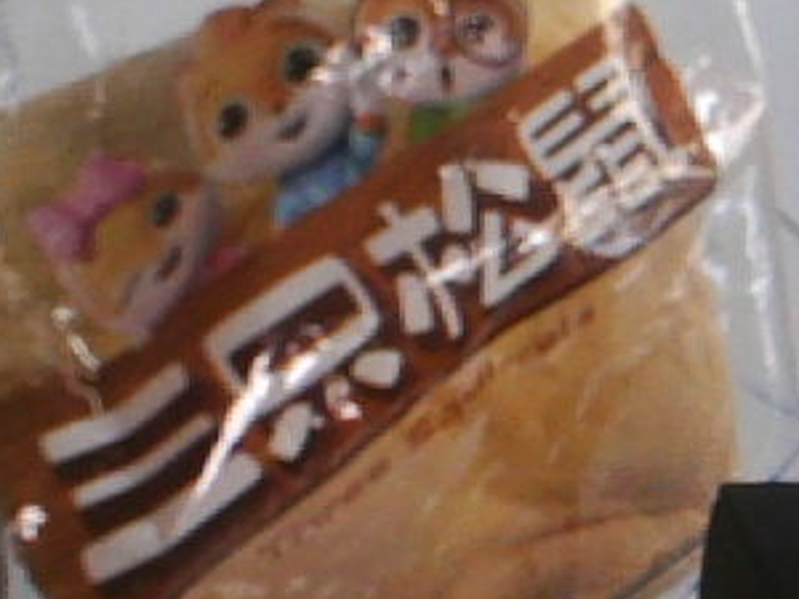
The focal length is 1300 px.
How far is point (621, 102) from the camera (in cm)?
10.8
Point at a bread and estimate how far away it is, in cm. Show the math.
Location: (451, 515)
Endpoints: (14, 532), (690, 213)
Apparent size = √((690 − 14)² + (532 − 213)²) = 747 px
True size ≈ 6.2 cm
Distance = focal length × true size / apparent size = 1300 × 6.2 / 747 = 10.8 cm
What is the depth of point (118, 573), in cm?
9.2
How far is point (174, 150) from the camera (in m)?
0.100
